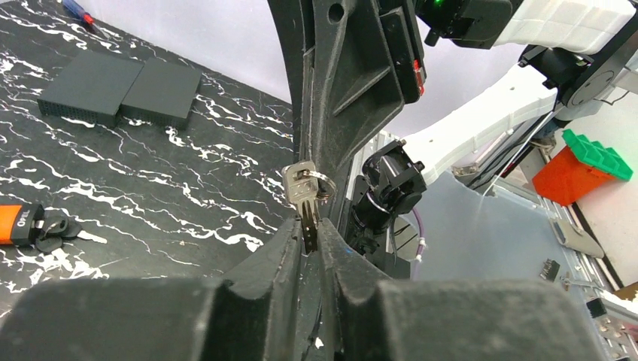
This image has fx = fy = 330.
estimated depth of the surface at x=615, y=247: 201.5 cm
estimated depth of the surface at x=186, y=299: 3.3 cm
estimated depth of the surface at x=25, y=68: 52.0 cm
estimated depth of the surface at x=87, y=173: 43.4 cm
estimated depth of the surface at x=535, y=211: 76.7 cm
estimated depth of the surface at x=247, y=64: 71.1 cm
